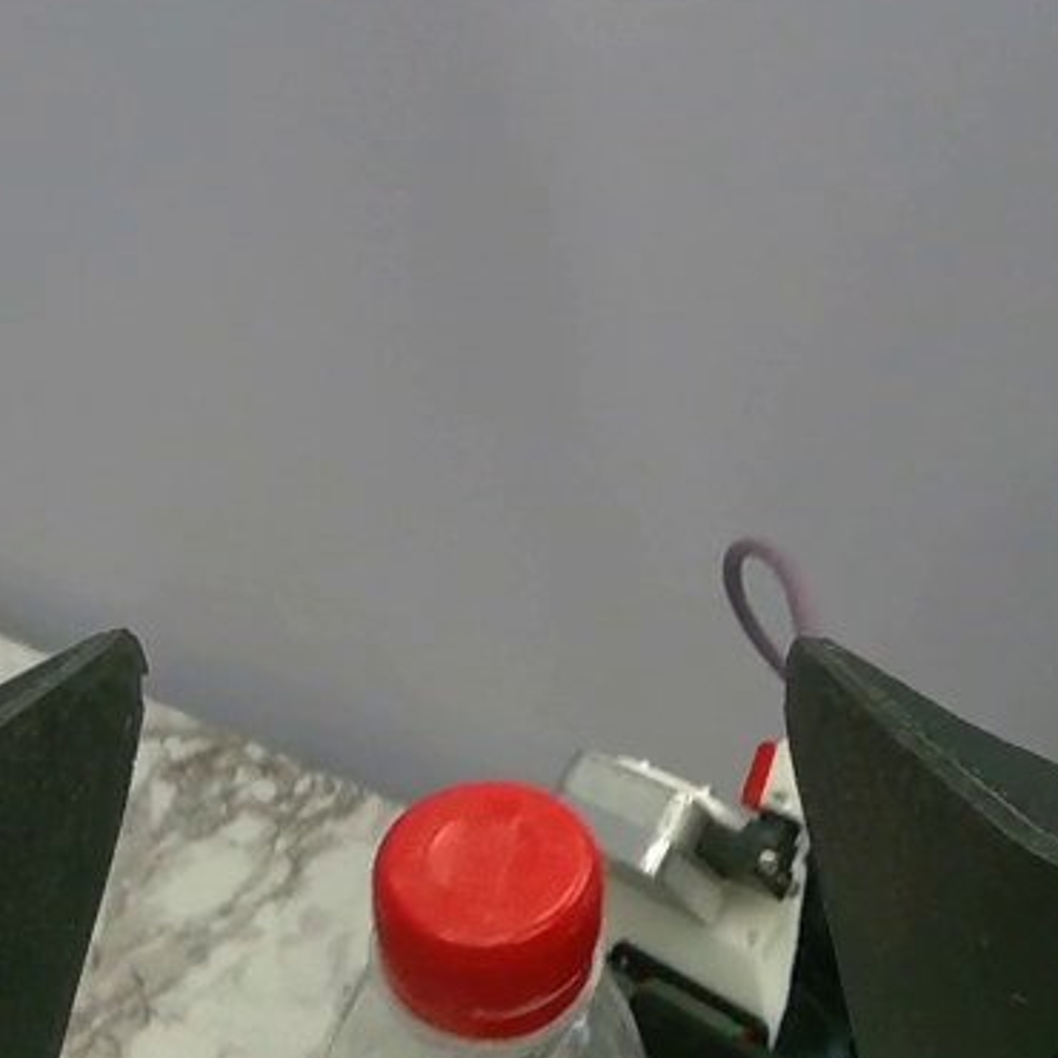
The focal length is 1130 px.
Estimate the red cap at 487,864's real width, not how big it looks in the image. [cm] 2.9 centimetres
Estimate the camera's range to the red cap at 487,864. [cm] 14.7 centimetres
